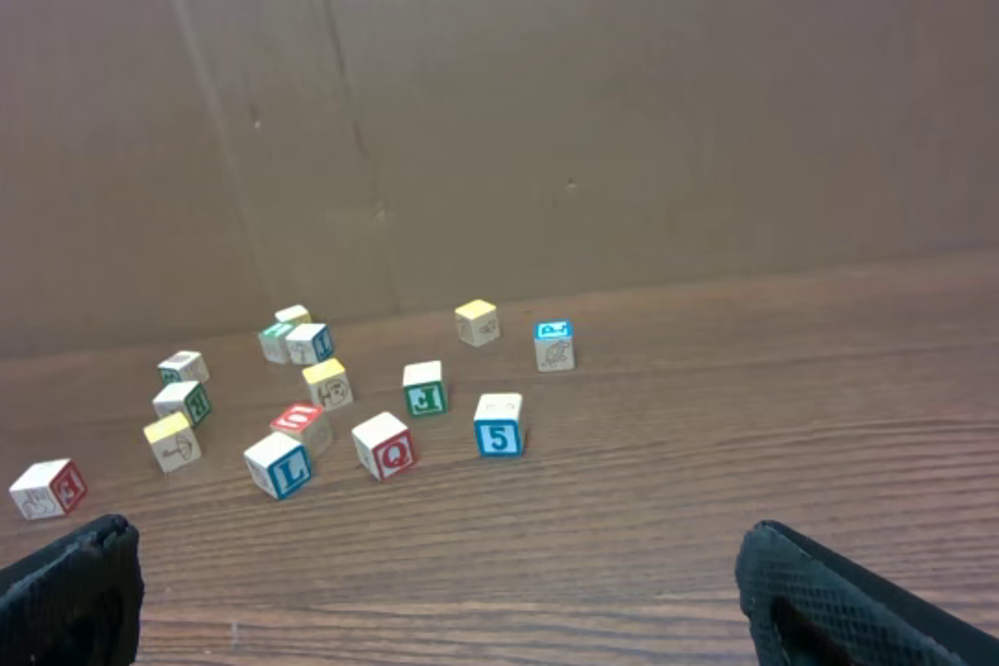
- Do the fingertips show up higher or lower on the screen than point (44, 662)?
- higher
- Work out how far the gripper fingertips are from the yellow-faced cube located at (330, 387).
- 40.8cm
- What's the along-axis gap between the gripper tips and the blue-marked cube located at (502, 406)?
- 27.5cm
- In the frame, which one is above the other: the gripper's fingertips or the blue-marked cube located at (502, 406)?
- the blue-marked cube located at (502, 406)
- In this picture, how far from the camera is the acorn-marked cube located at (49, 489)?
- 42.0cm
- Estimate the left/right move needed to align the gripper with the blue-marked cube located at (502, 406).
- right: 3.1cm
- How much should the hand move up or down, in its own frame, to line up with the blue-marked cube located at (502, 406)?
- down: 14.3cm
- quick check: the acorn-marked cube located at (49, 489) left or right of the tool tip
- left
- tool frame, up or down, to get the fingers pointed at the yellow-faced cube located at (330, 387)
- down
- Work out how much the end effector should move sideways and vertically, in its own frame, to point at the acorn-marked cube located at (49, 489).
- left: 28.8cm and down: 20.5cm
